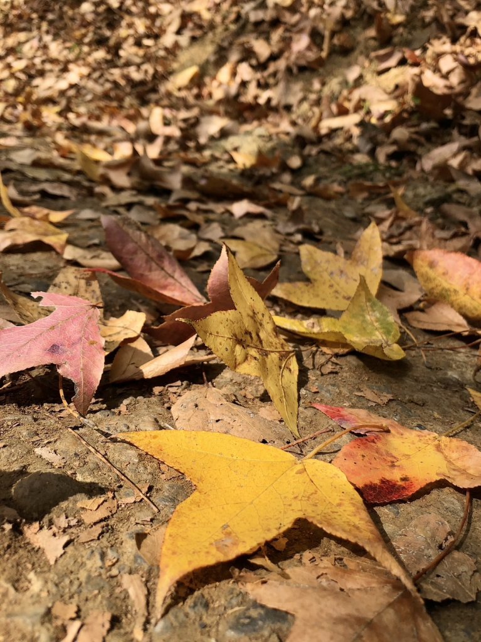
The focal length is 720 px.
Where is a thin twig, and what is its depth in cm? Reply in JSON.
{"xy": [97, 451], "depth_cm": 23.3}
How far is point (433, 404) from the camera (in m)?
0.29
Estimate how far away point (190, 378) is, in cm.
28.5
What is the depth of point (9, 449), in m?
0.23
